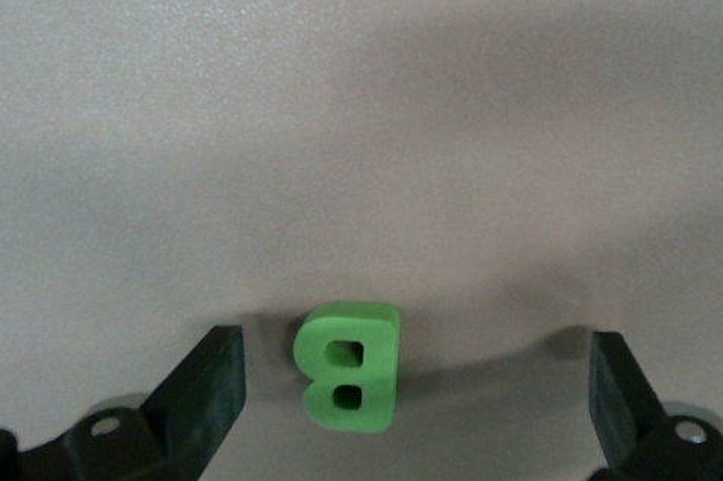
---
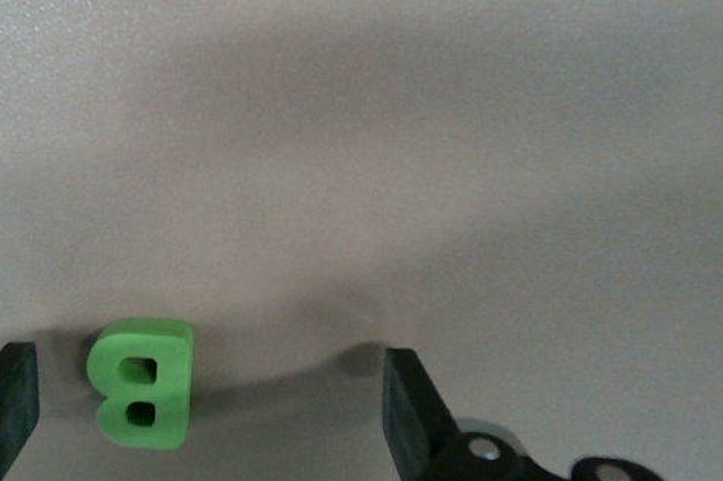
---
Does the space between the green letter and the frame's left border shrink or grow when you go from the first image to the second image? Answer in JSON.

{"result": "shrink"}

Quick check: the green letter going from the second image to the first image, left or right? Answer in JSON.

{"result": "right"}

